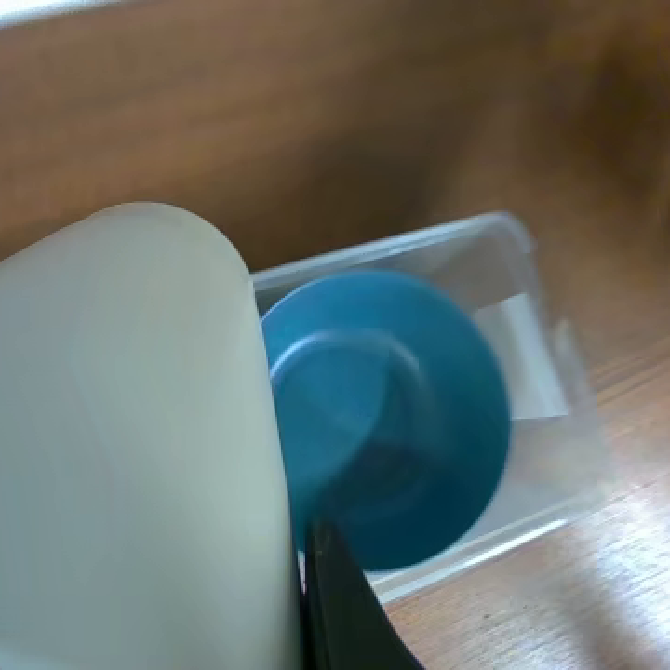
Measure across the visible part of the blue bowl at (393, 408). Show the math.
True size ≈ 16.6 cm
Edge pixels: (371, 271), (414, 562)
Size in the image = √((414 - 371)² + (562 - 271)²) = 294 px
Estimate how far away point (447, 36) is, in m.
0.503
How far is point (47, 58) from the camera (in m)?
0.435
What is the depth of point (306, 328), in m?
0.388
